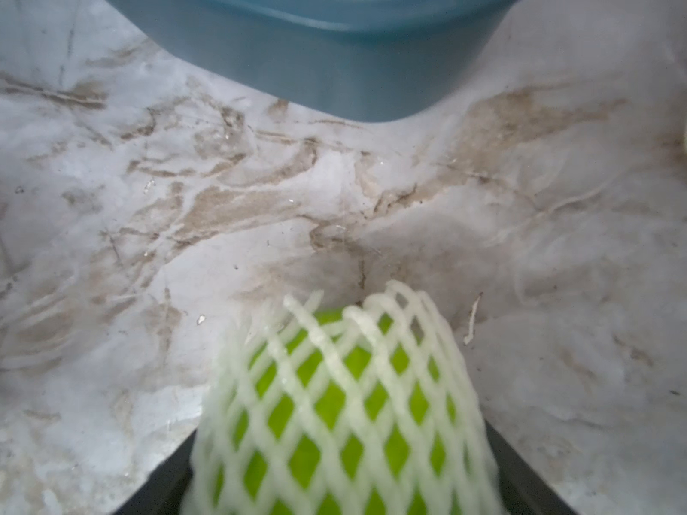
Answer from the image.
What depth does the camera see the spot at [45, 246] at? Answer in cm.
13.0
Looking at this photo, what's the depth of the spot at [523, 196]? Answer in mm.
109
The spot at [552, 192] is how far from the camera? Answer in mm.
108
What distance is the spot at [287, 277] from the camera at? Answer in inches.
4.7
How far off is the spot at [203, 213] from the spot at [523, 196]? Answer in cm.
12.9
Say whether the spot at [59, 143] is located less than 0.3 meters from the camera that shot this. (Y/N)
Y
